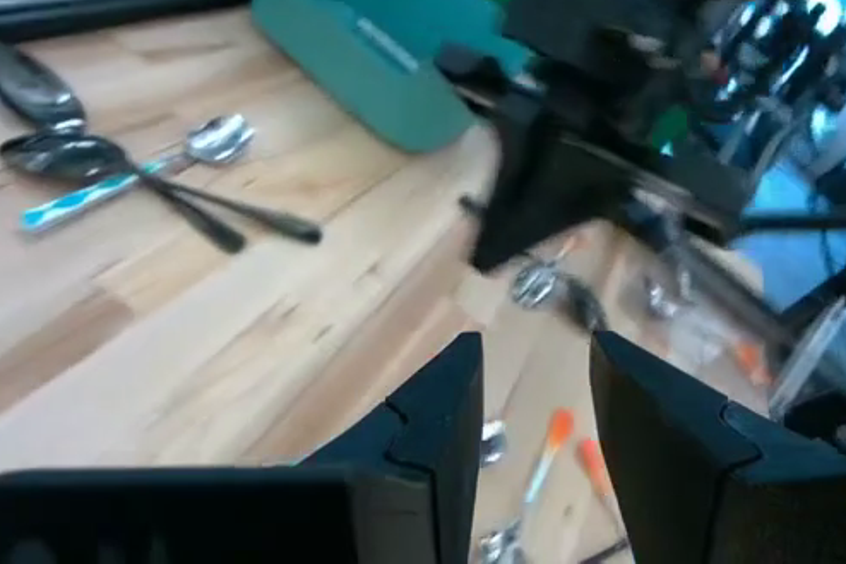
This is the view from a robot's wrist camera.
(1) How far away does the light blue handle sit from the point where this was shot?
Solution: It's 31.9 cm away.
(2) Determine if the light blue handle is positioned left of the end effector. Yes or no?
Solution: yes
